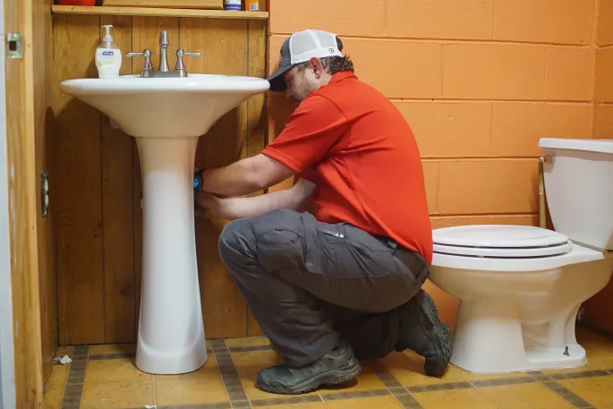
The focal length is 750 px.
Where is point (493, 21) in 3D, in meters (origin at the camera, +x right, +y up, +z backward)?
(0.64, 0.62, -2.54)

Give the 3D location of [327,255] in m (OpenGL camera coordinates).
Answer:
(0.05, -0.13, -1.95)

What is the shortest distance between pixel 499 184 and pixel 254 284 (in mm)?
1063

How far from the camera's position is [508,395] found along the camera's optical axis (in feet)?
6.83

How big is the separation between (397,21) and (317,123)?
0.64 m

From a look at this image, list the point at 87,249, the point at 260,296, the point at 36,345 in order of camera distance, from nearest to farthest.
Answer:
1. the point at 36,345
2. the point at 260,296
3. the point at 87,249

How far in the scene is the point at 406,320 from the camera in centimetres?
221

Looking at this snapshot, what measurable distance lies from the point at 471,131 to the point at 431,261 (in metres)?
0.61

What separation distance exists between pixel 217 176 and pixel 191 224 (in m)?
0.16

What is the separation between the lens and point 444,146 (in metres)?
2.55

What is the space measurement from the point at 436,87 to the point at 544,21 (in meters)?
0.46

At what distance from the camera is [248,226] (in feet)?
6.57

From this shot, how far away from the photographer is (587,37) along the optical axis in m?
2.64

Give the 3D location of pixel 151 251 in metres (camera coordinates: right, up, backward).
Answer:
(-0.45, -0.14, -2.17)

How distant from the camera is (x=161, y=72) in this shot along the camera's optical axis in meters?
2.19

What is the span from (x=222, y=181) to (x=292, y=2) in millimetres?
633

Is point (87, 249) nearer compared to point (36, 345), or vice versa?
point (36, 345)

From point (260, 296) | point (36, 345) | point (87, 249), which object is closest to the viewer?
point (36, 345)

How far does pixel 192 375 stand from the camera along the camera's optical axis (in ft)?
7.15

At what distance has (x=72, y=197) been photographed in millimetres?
2346

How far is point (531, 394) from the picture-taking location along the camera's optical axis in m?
2.09

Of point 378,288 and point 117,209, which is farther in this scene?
point 117,209
